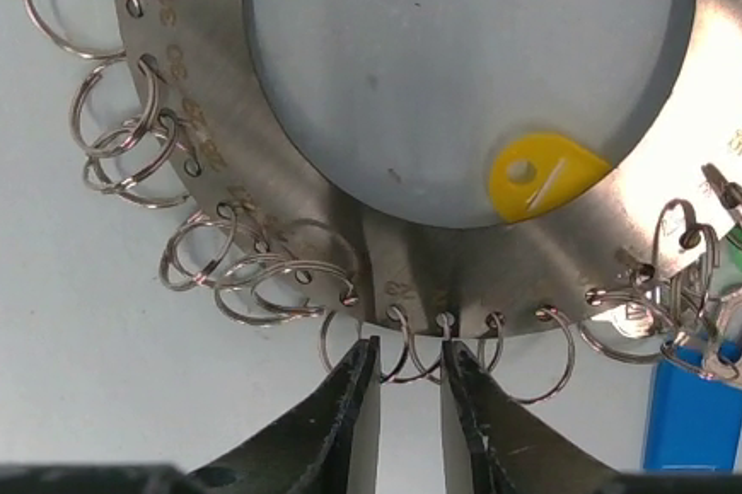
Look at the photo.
Tapping the yellow tag seen at (541,171) on its left edge sends it which way, toward the centre or away from the centre of the image?
Away from the centre.
Dragging the mouse pointer from the blue-tagged key seen at (698,414) to the yellow tag seen at (541,171) in this image, which way would it move, right or left?
Left.
Scanning this photo from bottom to top, which of the blue-tagged key seen at (698,414) or the yellow tag seen at (541,171) do you reach last?
The yellow tag.
If something struck the blue-tagged key seen at (698,414) on its right as seen in the photo, would the blue-tagged key seen at (698,414) move toward the edge or the middle of the frame?
The middle.
